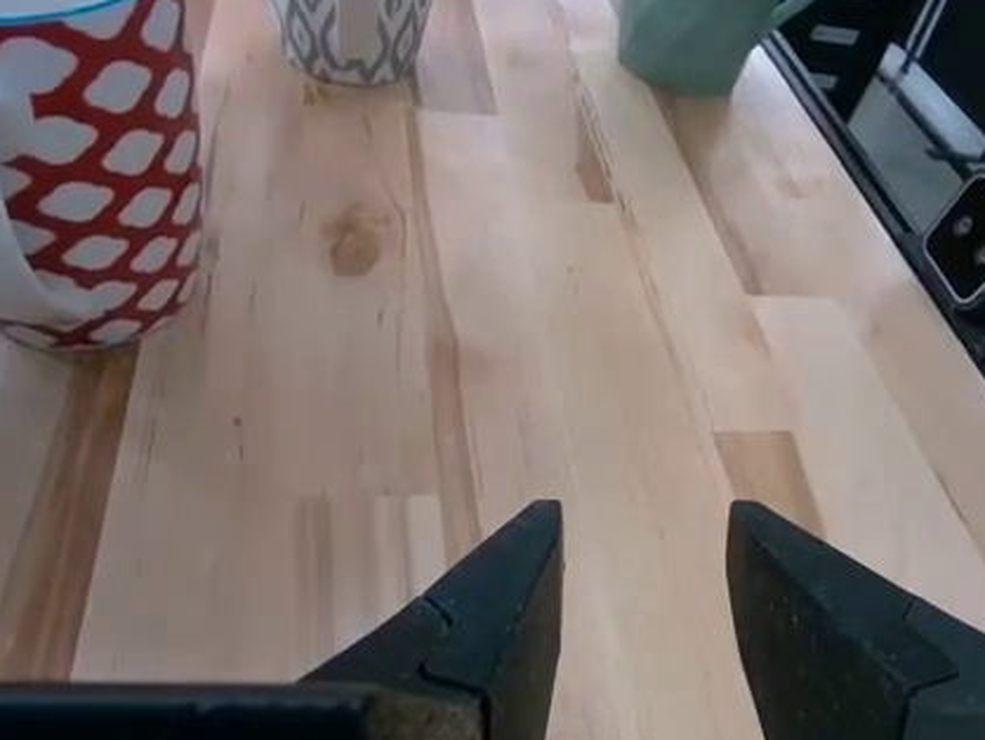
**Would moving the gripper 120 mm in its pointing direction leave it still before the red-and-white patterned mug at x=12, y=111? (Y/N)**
N

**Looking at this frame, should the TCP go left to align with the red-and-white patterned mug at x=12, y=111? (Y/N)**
Y

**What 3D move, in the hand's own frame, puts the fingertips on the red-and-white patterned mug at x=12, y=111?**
132 mm to the left / 59 mm up / 75 mm forward

